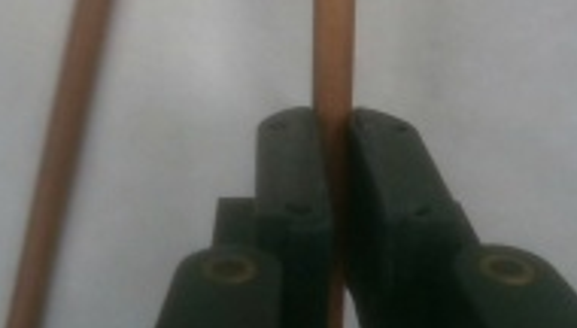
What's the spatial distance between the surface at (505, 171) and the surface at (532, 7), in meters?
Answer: 0.034 m
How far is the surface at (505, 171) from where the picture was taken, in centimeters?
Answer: 13.6 cm
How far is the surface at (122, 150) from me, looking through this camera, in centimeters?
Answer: 13.5 cm
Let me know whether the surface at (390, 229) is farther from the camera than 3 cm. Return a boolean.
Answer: True
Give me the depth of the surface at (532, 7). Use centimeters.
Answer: 13.3 cm
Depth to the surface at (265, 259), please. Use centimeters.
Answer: 6.9 cm
